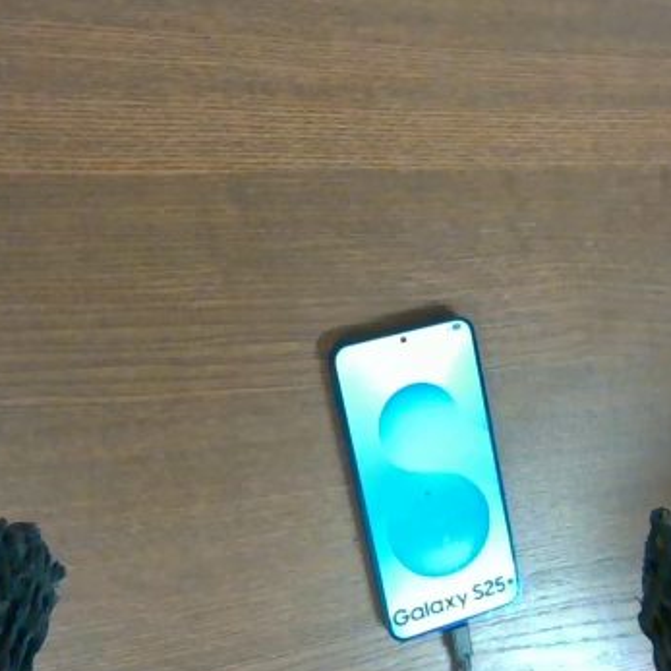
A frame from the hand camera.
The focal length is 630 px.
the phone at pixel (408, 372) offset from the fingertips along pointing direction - 20 cm
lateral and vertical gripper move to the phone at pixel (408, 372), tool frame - 3 cm to the right and 8 cm down
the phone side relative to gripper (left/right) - Right
